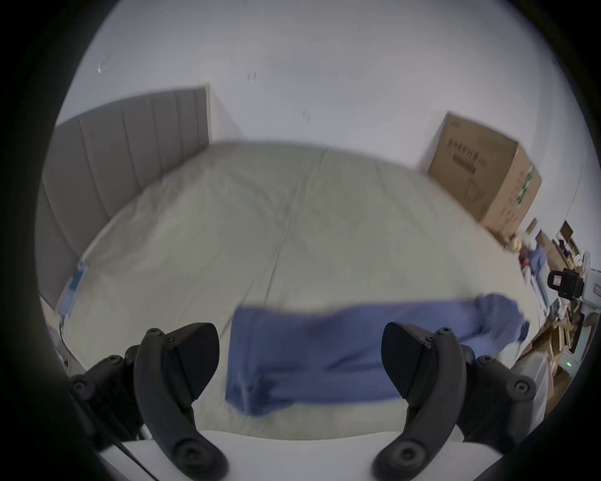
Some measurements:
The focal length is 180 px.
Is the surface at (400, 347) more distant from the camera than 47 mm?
Yes.
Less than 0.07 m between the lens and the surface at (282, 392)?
No.
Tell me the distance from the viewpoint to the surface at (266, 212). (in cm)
39.8
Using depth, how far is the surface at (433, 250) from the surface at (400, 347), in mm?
423
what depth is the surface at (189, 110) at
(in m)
0.572
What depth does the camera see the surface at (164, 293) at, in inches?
9.0
